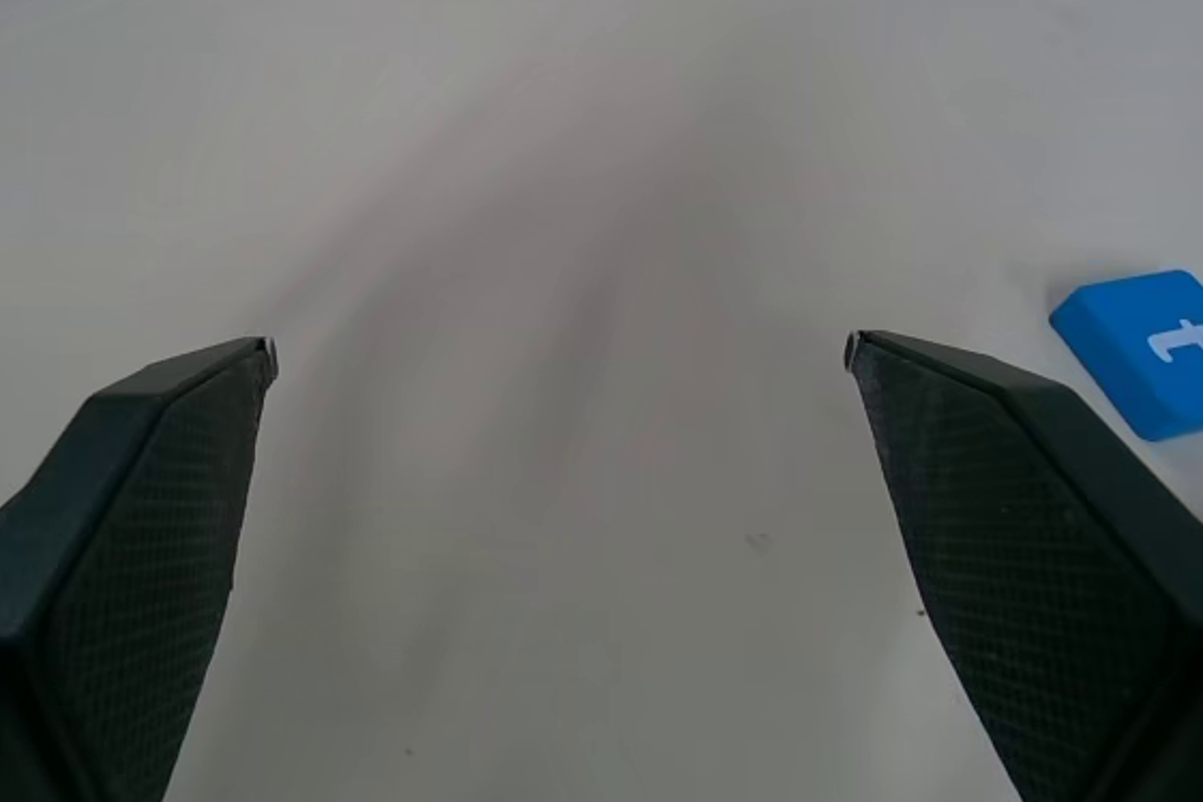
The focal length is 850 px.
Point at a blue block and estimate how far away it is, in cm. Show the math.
Location: (1146, 335)
Opposite edges: (1130, 277), (1159, 438)
Size in pixels = sqrt((1159 - 1130)^2 + (438 - 277)^2) = 164 px
Actual size ≈ 3.3 cm
Depth = focal length * actual size / size in pixels = 850 * 3.3 / 164 = 17.1 cm
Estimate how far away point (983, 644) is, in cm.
7.5
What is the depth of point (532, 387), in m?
0.146
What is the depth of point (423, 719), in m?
0.110
